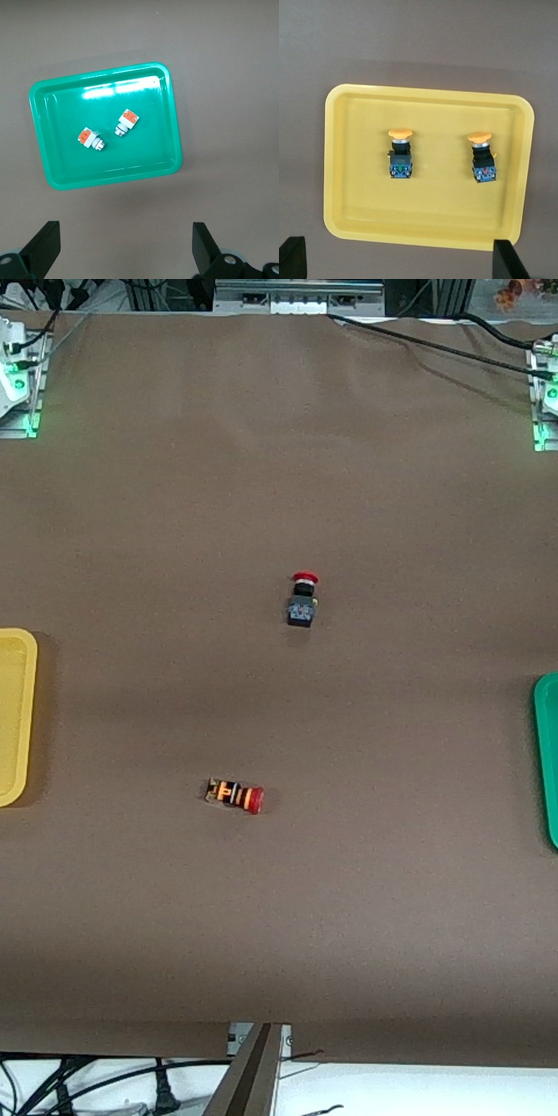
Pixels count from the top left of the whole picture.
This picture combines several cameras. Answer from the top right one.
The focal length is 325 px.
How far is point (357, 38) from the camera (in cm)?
53.0
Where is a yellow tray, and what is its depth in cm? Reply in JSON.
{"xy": [342, 203], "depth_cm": 57.4}
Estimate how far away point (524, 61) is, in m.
0.522
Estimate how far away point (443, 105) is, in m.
0.540
